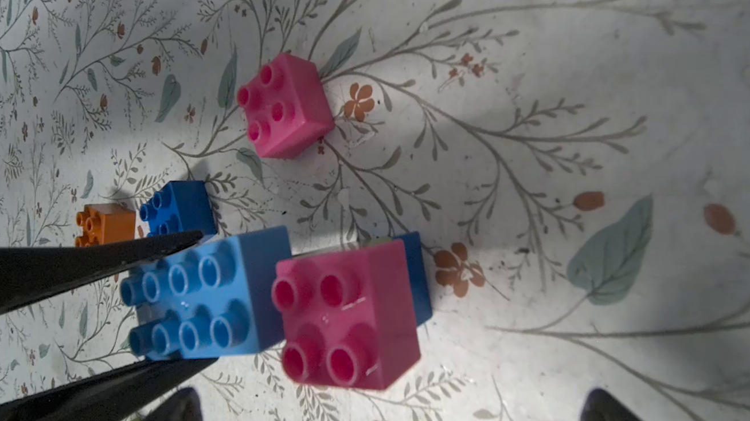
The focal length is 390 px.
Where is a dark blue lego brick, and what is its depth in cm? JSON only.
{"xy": [176, 209], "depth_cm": 20.5}
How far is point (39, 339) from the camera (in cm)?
36.9
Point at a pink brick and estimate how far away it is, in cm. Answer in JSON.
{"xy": [283, 102], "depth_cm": 15.4}
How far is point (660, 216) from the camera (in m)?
0.108
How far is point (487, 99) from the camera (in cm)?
13.4
